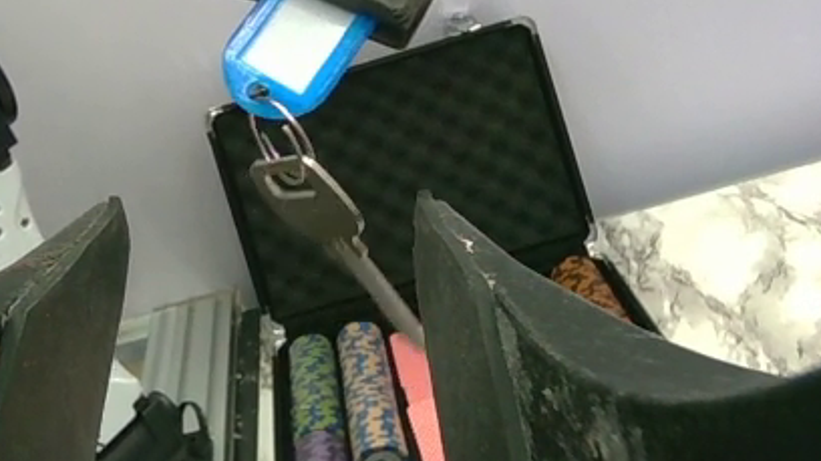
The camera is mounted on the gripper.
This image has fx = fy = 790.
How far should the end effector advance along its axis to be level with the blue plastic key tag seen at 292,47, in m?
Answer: 0.026 m.
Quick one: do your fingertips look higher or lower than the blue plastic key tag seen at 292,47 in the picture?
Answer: Lower.
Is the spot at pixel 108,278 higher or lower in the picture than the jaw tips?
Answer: Lower.
